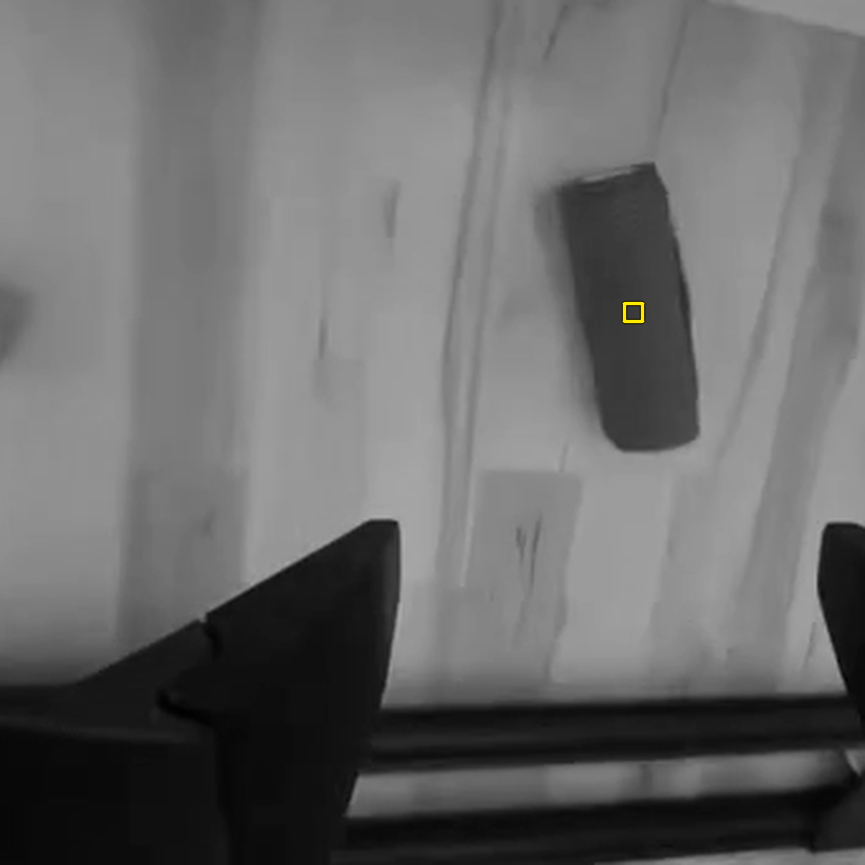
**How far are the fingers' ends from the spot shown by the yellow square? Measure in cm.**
20.1 centimetres

